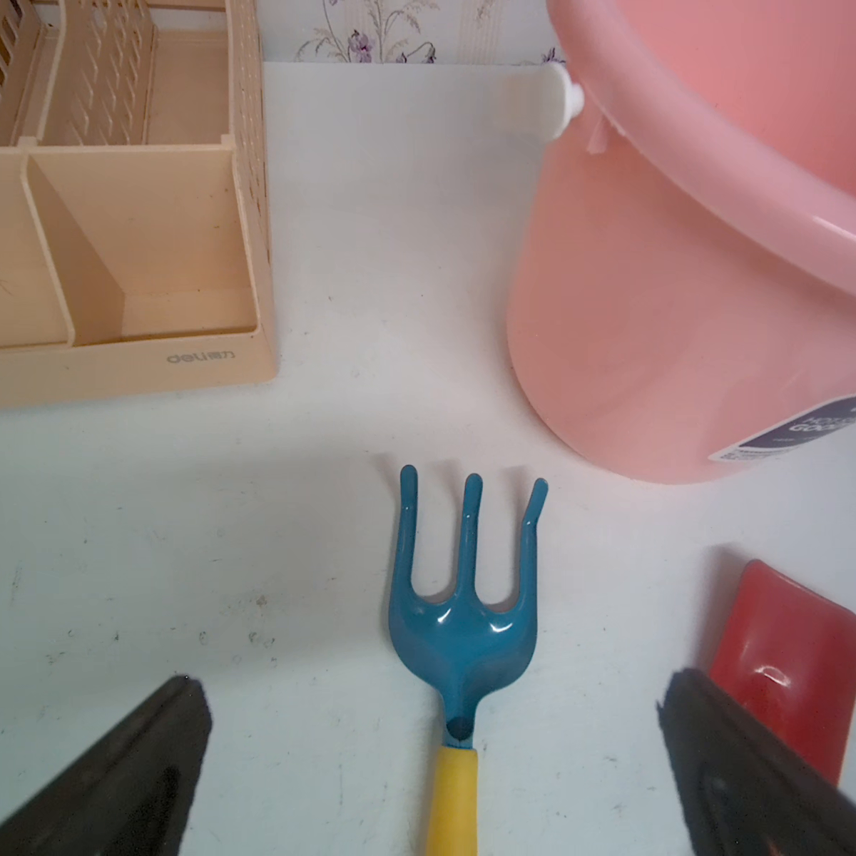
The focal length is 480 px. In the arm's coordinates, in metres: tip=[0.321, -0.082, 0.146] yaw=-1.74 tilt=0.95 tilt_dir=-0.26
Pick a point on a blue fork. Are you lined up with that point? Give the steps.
Blue fork: pixel (462, 630)
Where the gripper would land if lowered straight down: (402, 691)
Error right in the image ≈ 0.027 m
Error up in the image ≈ 0.024 m
Image right, in the arm's axes = (cos(yaw), sin(yaw)) = (cos(-1.74), sin(-1.74)) = (-0.168, -0.986)
Image up, in the arm's axes = (-sin(yaw), cos(yaw)) = (0.986, -0.168)
Move = error right × image right + error up × image up = 0.027 × (-0.168, -0.986) + 0.024 × (0.986, -0.168) = (0.019, -0.031) m
New position = tip + move = (0.321, -0.082) + (0.019, -0.031) = (0.340, -0.113) m
Length of the move = √(0.019² + (-0.031)²) = 0.036 m
Lined up (within 0.02 m)? 0.036 ≥ 0.02, so no
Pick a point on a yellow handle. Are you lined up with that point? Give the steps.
Yellow handle: pixel (451, 801)
Where the gripper would land if lowered straight down: (402, 691)
Error right in the image ≈ 0.020 m
Error up in the image ≈ -0.036 m
Image right, in the arm's axes = (cos(yaw), sin(yaw)) = (cos(-1.74), sin(-1.74)) = (-0.168, -0.986)
Image up, in the arm's axes = (-sin(yaw), cos(yaw)) = (0.986, -0.168)
Move = error right × image right + error up × image up = 0.020 × (-0.168, -0.986) + (-0.036) × (0.986, -0.168) = (-0.039, -0.014) m
New position = tip + move = (0.321, -0.082) + (-0.039, -0.014) = (0.282, -0.096) m
Length of the move = √((-0.039)² + (-0.014)²) = 0.041 m
Lined up (within 0.02 m)? 0.041 ≥ 0.02, so no
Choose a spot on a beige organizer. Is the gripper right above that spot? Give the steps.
Beige organizer: pixel (177, 362)
Where the gripper would land if lowered straight down: (402, 691)
Error right in the image ≈ -0.116 m
Error up in the image ≈ 0.135 m
Image right, in the arm's axes = (cos(yaw), sin(yaw)) = (cos(-1.74), sin(-1.74)) = (-0.168, -0.986)
Image up, in the arm's axes = (-sin(yaw), cos(yaw)) = (0.986, -0.168)
Move = error right × image right + error up × image up = -0.116 × (-0.168, -0.986) + 0.135 × (0.986, -0.168) = (0.153, 0.092) m
New position = tip + move = (0.321, -0.082) + (0.153, 0.092) = (0.474, 0.010) m
Length of the move = √(0.153² + 0.092²) = 0.179 m
Lined up (within 0.02 m)? 0.179 ≥ 0.02, so no
